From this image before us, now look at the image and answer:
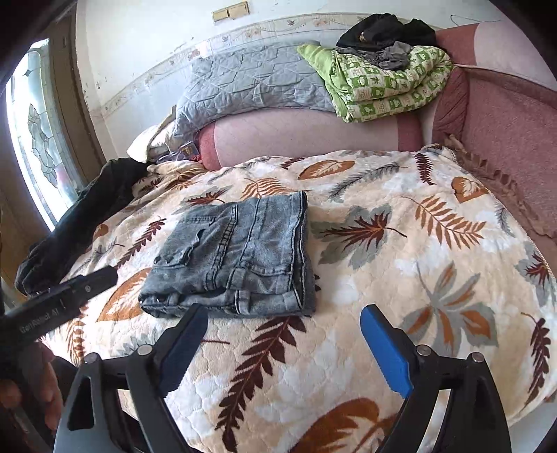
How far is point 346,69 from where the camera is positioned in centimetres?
42.5

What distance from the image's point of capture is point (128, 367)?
0.055 metres

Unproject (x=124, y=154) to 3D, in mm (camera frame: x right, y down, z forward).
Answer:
(-1061, -616, 1053)

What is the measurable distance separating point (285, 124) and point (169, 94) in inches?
28.47

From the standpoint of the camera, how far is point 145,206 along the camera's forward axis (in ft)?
1.743

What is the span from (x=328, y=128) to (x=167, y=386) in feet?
2.309

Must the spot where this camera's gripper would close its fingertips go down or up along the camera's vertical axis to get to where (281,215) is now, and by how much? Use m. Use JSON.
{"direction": "up", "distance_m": 0.080}

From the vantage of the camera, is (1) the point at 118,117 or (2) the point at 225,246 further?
(1) the point at 118,117

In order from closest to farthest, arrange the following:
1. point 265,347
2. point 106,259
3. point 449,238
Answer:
point 265,347 < point 449,238 < point 106,259

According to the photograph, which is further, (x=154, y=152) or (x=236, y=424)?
(x=154, y=152)

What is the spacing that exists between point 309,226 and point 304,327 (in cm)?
17.2

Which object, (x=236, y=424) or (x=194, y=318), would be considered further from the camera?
(x=236, y=424)

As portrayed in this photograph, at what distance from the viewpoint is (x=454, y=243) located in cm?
25.4

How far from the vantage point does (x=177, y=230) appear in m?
0.324

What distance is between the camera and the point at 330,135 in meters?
0.603

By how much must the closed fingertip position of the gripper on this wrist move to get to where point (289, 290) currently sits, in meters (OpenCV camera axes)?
(0.007, 0.011, 0.095)

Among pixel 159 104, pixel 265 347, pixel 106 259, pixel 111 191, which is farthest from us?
pixel 159 104

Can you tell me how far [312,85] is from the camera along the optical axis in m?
0.509

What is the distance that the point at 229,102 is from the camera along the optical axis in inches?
23.08

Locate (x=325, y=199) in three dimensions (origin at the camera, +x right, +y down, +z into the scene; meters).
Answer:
(0.084, -0.088, 0.399)

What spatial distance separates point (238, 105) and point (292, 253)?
61.0 cm

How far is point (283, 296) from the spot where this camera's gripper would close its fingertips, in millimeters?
93

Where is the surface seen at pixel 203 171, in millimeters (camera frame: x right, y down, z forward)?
(-294, -276, 727)

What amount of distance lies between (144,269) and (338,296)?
0.343m

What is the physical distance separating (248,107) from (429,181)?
0.596 metres

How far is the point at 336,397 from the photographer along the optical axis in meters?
0.154

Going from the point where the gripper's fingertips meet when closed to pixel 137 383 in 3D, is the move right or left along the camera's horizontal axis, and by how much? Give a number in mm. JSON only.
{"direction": "left", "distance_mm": 50}
